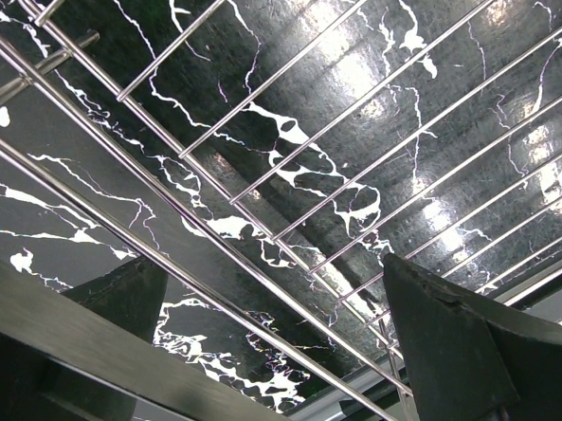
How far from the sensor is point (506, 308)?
9.2 centimetres

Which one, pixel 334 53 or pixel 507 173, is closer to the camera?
pixel 334 53

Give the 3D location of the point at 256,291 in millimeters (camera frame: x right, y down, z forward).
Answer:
(-15, 49, 226)

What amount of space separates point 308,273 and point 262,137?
3.47 inches

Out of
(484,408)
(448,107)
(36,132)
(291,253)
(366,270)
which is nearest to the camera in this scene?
(484,408)

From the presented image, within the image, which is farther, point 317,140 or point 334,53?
point 317,140

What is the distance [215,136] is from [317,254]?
93 mm

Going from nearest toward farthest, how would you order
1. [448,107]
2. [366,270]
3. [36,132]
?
1. [36,132]
2. [448,107]
3. [366,270]

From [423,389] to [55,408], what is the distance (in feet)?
0.317

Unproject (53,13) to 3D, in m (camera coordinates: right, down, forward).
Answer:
(-0.083, -0.072, 0.134)

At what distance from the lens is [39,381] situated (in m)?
0.069

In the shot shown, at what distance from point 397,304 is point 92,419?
0.101 metres

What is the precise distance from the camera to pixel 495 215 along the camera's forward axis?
9.01 inches

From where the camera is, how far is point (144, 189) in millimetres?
177

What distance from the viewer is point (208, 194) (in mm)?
185

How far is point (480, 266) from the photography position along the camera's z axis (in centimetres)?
25.2

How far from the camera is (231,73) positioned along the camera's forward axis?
15.6cm

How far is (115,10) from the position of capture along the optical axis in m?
0.137

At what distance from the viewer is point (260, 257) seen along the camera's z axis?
0.212 m

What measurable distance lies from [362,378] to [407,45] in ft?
0.835

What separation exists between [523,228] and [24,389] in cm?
27.0

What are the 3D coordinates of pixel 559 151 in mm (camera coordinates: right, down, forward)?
(161, -34, 211)
